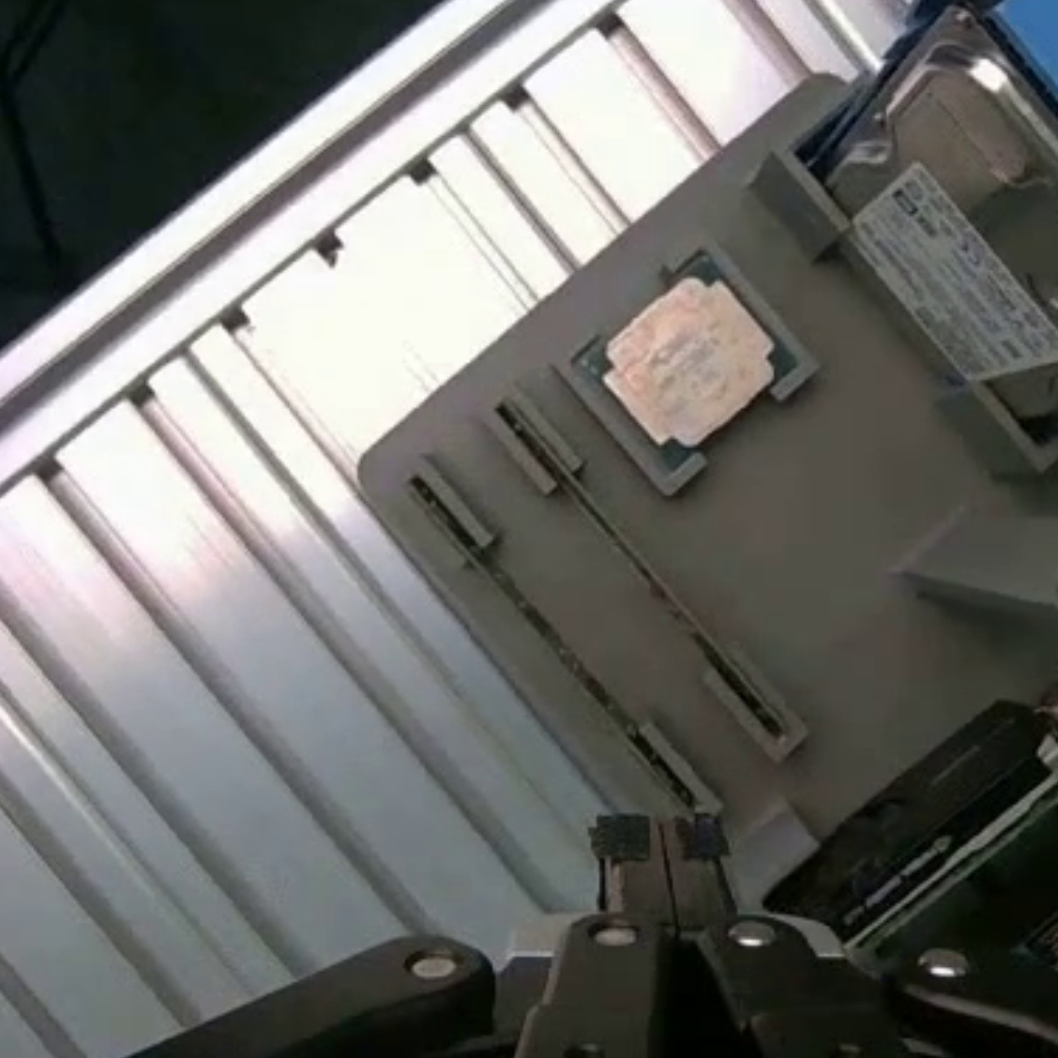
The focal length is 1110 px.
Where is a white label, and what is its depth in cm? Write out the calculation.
Pixel: (921, 243)
Edges: (880, 195), (1025, 371)
Size in the image = sqrt((1025 - 880)**2 + (371 - 195)**2) = 228 px
Real size ~ 6.2 cm
Depth = focal length * real size / size in the image = 1110 * 6.2 / 228 = 30.2 cm
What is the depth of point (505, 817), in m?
0.37
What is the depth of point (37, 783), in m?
0.37
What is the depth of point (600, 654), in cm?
36.2
